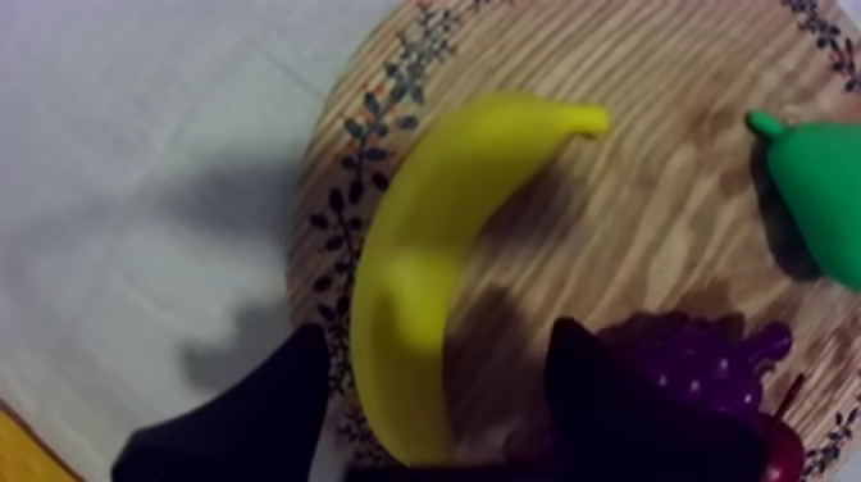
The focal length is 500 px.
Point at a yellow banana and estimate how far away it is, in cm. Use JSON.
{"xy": [436, 257], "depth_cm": 15.8}
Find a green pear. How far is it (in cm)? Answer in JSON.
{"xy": [820, 192], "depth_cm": 15.3}
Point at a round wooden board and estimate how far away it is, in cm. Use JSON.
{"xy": [639, 192], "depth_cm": 19.1}
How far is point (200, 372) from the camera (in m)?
0.203
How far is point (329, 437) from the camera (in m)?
0.198
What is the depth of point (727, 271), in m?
0.192
